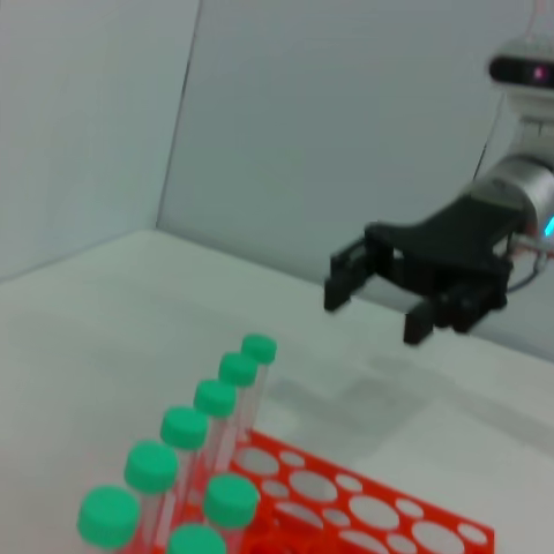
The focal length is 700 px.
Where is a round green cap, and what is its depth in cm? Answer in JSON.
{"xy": [233, 496], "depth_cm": 28.7}
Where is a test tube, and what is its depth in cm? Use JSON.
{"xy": [151, 468], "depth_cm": 27.8}
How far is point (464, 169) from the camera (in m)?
0.856
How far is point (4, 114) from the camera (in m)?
0.611
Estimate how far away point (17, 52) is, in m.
0.599
